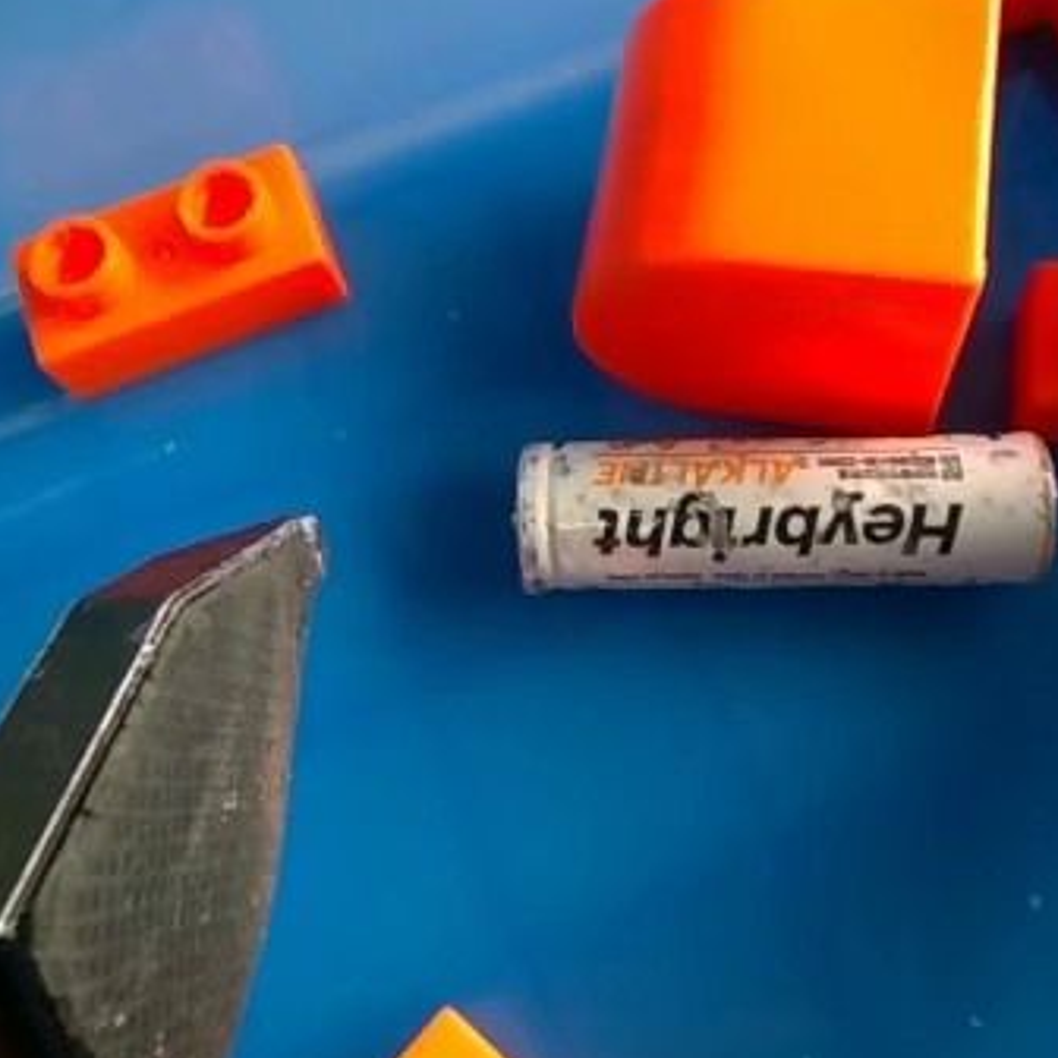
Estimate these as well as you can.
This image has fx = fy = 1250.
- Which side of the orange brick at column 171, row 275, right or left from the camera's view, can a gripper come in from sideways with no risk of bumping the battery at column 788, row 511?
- left
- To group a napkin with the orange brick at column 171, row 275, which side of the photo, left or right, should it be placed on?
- left
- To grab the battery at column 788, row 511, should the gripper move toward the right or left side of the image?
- right
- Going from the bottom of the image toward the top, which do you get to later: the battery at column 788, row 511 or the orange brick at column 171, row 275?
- the orange brick
